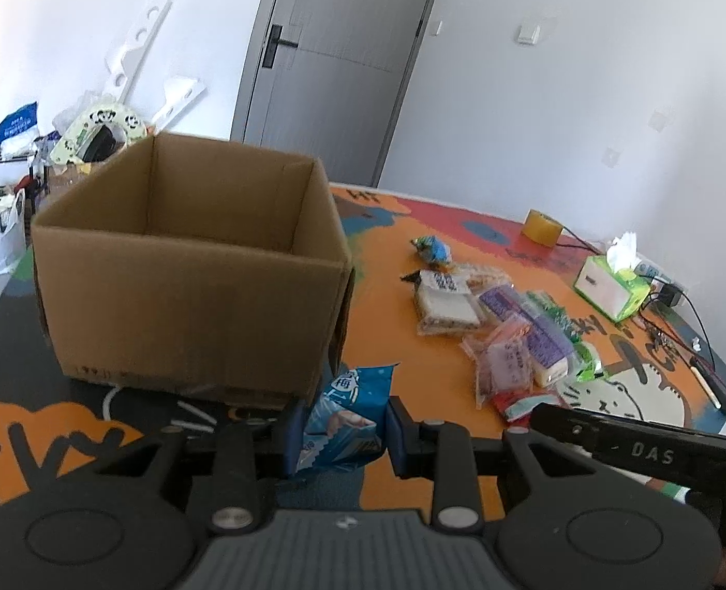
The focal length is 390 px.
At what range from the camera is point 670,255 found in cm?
77.1

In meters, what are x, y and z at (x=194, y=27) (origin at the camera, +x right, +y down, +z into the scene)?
(-0.766, -1.270, 1.357)

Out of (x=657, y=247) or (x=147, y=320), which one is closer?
(x=147, y=320)

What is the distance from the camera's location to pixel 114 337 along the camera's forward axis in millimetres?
160

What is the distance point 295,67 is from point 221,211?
1729 mm

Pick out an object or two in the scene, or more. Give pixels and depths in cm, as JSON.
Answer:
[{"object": "blue snack packet", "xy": [347, 422], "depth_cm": 13.4}, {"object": "cardboard box", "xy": [184, 290], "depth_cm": 15.4}]

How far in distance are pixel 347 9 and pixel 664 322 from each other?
75.45 inches

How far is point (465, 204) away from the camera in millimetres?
1528

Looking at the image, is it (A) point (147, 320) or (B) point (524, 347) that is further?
(B) point (524, 347)

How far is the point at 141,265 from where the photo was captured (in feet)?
0.469

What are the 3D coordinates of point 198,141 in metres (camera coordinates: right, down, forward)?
(-0.142, -0.137, 0.297)

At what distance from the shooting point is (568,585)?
3.8 cm

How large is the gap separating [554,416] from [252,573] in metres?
0.186

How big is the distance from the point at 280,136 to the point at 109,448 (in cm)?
195.8

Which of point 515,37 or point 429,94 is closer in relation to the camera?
point 515,37

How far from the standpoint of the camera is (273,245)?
36.3 cm

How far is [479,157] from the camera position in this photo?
4.764 ft

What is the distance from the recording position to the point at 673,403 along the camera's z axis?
0.355m
